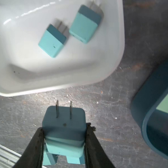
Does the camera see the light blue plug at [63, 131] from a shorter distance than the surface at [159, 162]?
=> Yep
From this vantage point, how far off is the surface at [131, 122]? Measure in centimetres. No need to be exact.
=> Maybe 24 cm.
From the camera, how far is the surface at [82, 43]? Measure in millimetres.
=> 199 mm.
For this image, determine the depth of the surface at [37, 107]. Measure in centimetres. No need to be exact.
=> About 22 cm.
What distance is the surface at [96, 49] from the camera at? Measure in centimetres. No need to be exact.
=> Depth: 20 cm.
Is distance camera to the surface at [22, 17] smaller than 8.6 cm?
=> Nope
